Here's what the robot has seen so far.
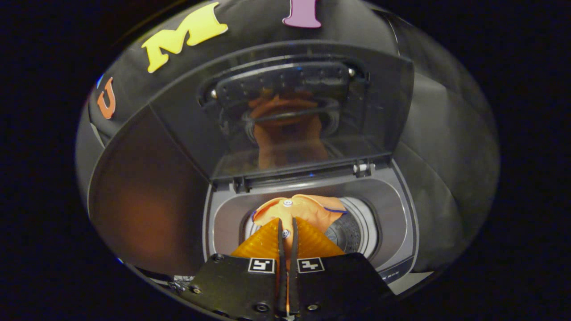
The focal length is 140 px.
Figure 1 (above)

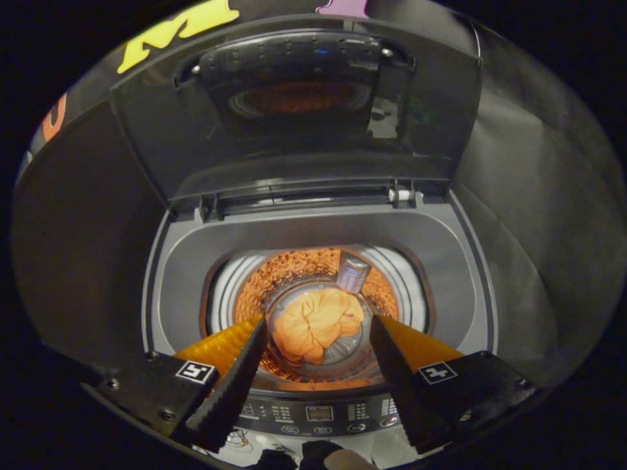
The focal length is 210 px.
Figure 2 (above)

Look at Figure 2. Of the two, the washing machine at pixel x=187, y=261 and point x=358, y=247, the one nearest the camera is the washing machine at pixel x=187, y=261.
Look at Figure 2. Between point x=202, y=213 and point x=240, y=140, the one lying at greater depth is point x=202, y=213.
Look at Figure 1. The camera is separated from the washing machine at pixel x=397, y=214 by 17.9 centimetres.
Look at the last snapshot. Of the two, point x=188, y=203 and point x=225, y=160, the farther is point x=188, y=203.
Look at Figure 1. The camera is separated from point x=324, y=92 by 14.1 centimetres.
